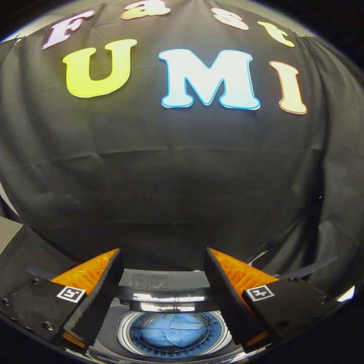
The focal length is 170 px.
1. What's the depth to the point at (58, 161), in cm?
57 cm.
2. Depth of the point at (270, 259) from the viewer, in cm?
82 cm.
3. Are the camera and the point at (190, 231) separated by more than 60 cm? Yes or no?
Yes.
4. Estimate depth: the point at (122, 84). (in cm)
50 cm.
